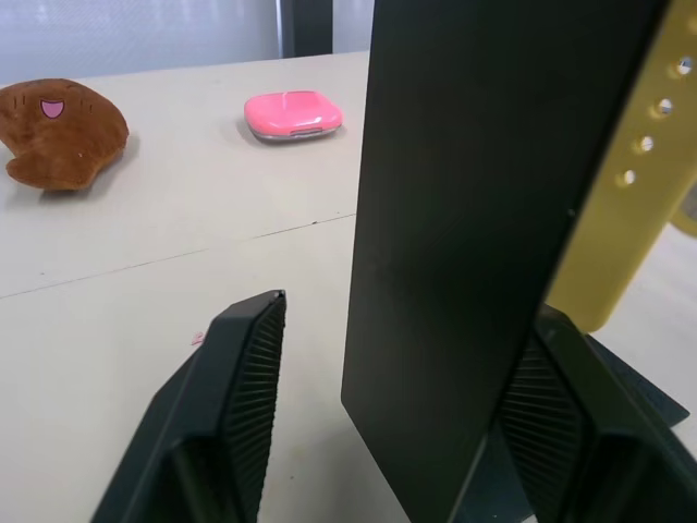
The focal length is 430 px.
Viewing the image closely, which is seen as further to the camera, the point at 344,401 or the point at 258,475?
the point at 344,401

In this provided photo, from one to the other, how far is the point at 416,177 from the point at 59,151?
30.6 centimetres

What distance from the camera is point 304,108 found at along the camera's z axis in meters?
0.37

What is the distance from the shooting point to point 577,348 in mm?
68

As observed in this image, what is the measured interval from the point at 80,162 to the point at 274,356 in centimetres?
29.1

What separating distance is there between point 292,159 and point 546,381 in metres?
0.31

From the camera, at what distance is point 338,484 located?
141 millimetres

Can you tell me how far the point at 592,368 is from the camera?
64mm

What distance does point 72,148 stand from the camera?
30.1cm

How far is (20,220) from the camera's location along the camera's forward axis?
27.9 centimetres

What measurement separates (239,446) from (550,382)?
0.156ft

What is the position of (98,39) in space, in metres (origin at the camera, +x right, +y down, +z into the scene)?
(-0.365, -0.324, 0.620)

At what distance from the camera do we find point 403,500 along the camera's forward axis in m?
0.12

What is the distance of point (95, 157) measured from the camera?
313 millimetres

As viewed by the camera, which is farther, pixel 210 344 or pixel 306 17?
pixel 306 17

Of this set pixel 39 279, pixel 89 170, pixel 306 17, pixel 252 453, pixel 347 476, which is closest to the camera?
pixel 252 453

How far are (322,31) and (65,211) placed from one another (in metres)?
0.58

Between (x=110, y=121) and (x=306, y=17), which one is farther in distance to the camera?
(x=306, y=17)

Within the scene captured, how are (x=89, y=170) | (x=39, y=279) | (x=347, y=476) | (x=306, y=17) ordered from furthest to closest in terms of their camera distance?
1. (x=306, y=17)
2. (x=89, y=170)
3. (x=39, y=279)
4. (x=347, y=476)

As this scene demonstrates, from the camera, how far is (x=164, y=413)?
0.200 feet

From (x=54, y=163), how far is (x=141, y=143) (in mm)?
98

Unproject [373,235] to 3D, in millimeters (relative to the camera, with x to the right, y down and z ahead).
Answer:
(6, -6, 100)

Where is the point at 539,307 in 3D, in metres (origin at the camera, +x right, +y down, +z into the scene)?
(0.031, 0.008, 0.070)
